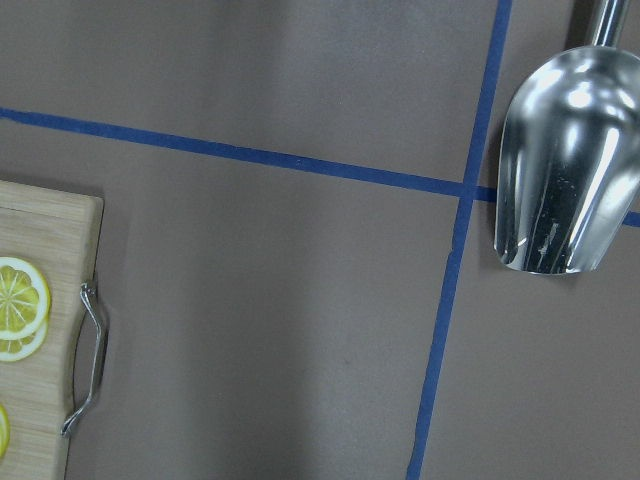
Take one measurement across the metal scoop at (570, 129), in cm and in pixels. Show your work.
True size ≈ 14.4 cm
Endpoints: (563, 273), (575, 48)
Size in the image = √((575 − 563)² + (273 − 48)²) = 225 px
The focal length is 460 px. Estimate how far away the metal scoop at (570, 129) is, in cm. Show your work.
Distance = focal length × true size ÷ size in the image = 460 × 14.4 ÷ 225 = 29.4 cm
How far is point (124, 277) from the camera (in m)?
0.345
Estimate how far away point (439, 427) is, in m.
0.340
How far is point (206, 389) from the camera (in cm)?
34.7
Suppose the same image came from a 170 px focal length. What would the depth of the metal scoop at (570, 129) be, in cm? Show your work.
Distance = focal length × true size ÷ size in the image = 170 × 14.4 ÷ 225 = 10.9 cm
